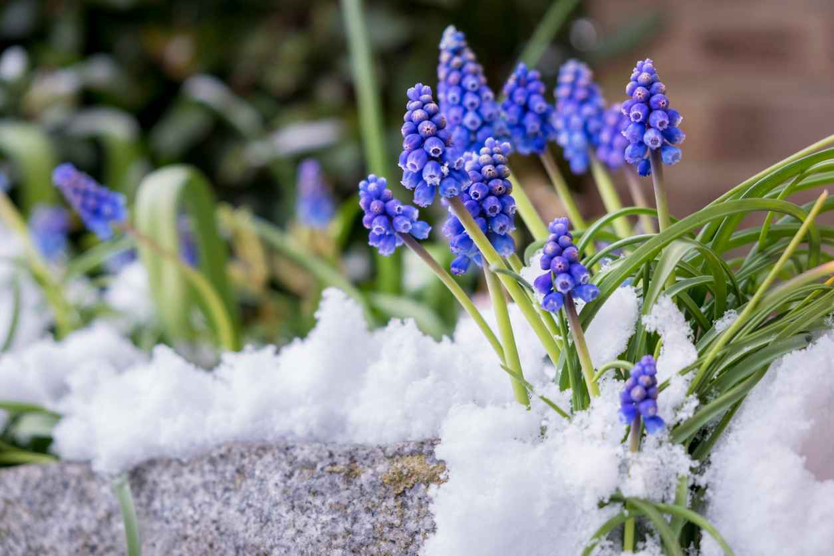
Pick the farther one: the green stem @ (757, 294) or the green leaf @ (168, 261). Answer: The green leaf.
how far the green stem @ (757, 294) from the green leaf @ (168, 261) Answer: 34.0 cm.
